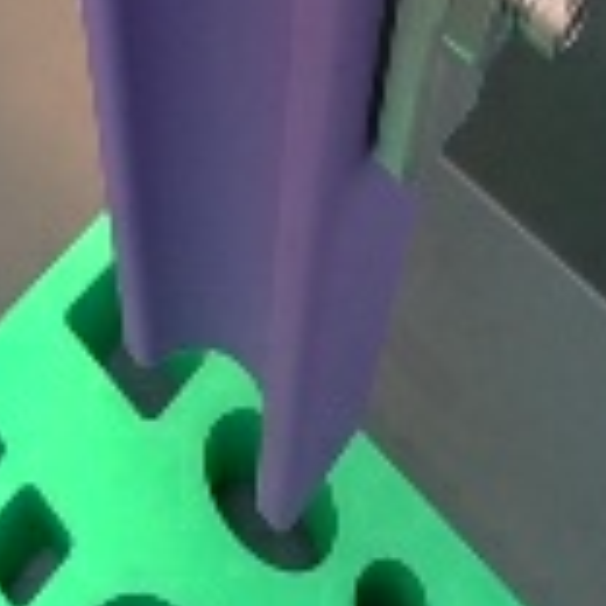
more distant of pixel (573, 521) / the bar located at (241, 55) ... pixel (573, 521)
pixel (562, 195) camera range (cm) ... 43.1
more remote of pixel (8, 49) and pixel (20, 579) ... pixel (8, 49)
depth to pixel (55, 55) (cm) ... 47.2
